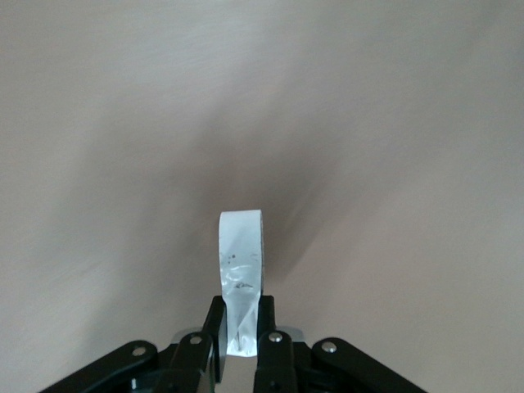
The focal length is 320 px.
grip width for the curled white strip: 1.9cm
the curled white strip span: 6.7cm
